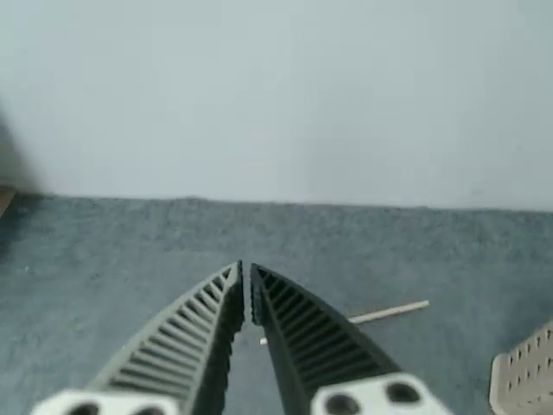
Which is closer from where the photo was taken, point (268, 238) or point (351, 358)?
point (351, 358)

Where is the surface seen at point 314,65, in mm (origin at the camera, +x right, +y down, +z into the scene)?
(39, -144, 391)

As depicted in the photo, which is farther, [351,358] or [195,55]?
[195,55]

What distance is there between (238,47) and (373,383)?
36.3 cm

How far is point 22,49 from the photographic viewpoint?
0.386m

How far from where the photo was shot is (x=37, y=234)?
45.8 cm

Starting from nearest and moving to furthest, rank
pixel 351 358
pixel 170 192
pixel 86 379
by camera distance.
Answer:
pixel 351 358 → pixel 86 379 → pixel 170 192

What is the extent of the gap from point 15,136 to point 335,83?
389 mm

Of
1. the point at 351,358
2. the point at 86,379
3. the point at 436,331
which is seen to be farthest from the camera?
the point at 436,331

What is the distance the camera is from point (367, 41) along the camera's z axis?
37.1 centimetres

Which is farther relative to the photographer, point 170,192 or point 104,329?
point 170,192

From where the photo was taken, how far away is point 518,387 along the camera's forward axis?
33.2 cm

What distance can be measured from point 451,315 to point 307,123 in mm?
270

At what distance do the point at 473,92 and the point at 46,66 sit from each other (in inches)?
17.18

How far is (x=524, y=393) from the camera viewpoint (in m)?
0.322

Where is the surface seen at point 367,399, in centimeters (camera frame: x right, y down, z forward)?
(1.7, 3.4, 7.1)

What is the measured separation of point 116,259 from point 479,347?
41.1 centimetres

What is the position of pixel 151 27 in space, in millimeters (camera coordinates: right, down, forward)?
(-114, -168, 362)

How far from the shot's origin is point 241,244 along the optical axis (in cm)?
47.3

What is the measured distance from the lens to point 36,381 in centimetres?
35.8

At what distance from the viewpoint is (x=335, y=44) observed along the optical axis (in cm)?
37.5

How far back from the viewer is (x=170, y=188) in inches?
21.12

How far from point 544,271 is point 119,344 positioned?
508 mm
